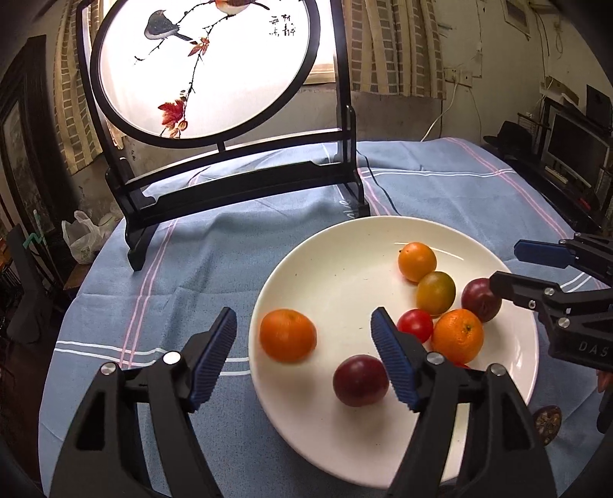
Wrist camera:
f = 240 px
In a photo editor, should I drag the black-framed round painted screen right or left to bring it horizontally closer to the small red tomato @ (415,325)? Right
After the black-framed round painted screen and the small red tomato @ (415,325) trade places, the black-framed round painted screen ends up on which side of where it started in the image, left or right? Right
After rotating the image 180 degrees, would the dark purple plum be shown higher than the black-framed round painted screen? Yes
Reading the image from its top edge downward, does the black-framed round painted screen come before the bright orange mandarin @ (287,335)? Yes
